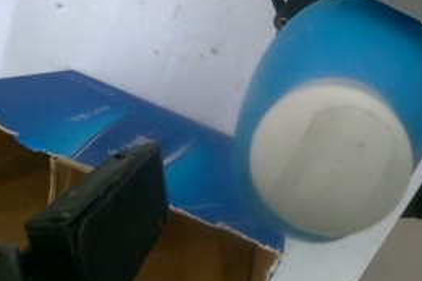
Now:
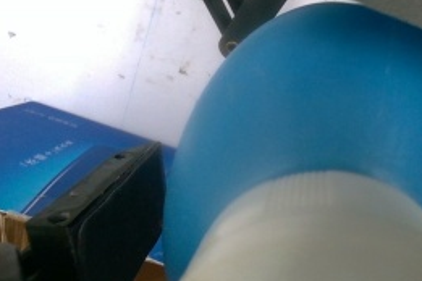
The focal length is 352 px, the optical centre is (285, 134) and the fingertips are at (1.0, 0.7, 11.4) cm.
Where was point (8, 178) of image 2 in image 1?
[57, 130]
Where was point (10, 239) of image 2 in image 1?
[57, 181]
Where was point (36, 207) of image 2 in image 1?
[83, 156]
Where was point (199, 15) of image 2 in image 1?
out of view
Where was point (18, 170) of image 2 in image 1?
[65, 125]
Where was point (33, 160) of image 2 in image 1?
[76, 118]
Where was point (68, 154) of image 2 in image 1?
[107, 116]
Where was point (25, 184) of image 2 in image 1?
[71, 137]
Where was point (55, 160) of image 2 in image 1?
[96, 120]
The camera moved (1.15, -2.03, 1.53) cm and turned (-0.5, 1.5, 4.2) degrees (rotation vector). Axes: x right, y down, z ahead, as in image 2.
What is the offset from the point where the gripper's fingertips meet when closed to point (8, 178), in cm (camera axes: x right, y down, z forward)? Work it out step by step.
Same point in image 1: (57, 130)
Lens distortion: small
Without the rotation = (57, 130) rotated by (0.5, -1.5, -4.2) degrees = (44, 144)
Shift in x = 44 - 8 = 36 px
Pixels from centre = 44 - 285 = -241 px
Depth = (focal length × move right - pixels from centre × move ahead) / shift = (352 × 1.15 - (-241) × 1.53) / 36 = (404.8 - (-368.73)) / 36 = 773.53 / 36 = 21.5 cm
Right of the camera ≈ -17.1 cm
Down from the camera ≈ 2.7 cm
Offset = (right, down, depth) - fingertips = (-17.1, 2.7, 21.5) - (1.0, 0.7, 11.4) = (-18.1, 2.0, 10.1) cm
Is that point where the fingertips would close? no
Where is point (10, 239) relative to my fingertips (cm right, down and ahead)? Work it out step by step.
Same point in image 1: (57, 181)
Lens distortion: small
Without the rotation = (57, 181) rotated by (0.5, -1.5, -4.2) degrees = (48, 196)
Shift in y = 196 - 239 = -43 px
Pixels from centre = 196 - 134 = 62 px
Depth = (focal length × move down - pixels from centre × move ahead) / shift = (352 × (-2.03) - 62 × 1.53) / (-43) = (-714.56 - 94.86) / (-43) = -809.42 / (-43) = 18.8 cm
Right of the camera = (x - centre x) × depth / focal length = (10 - 285) × 18.8 / 352 = -14.7 cm
Down from the camera = (y - centre y) × depth / focal length = (239 - 134) × 18.8 / 352 = 5.6 cm
Offset = (right, down, depth) - fingertips = (-14.7, 5.6, 18.8) - (1.0, 0.7, 11.4) = (-15.7, 4.9, 7.4) cm
Is that point where the fingertips would close? no
